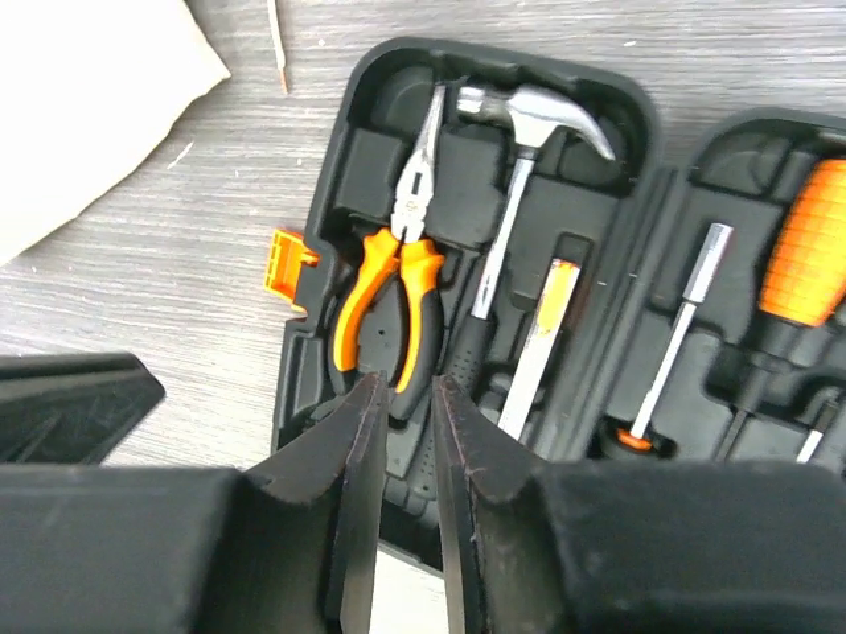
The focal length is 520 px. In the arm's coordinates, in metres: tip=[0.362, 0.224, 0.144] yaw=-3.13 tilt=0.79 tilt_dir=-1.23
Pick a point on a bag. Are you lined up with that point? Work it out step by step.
Bag: at (79, 106)
Where the gripper would land, going straight down: (483, 330)
Offset right in the image ≈ -0.250 m
Offset up in the image ≈ 0.128 m
Image right, in the arm's axes = (cos(yaw), sin(yaw)) = (cos(-3.13), sin(-3.13)) = (-1.000, -0.012)
Image up, in the arm's axes = (-sin(yaw), cos(yaw)) = (0.012, -1.000)
Move = offset right * image right + offset up * image up = -0.250 * (-1.000, -0.012) + 0.128 * (0.012, -1.000) = (0.252, -0.125) m
New position = tip + move = (0.362, 0.224) + (0.252, -0.125) = (0.614, 0.099) m
Distance to move = sqrt(0.252^2 + (-0.125)^2) = 0.281 m
Lined up (within 0.02 m)? 0.281 >= 0.02, so no
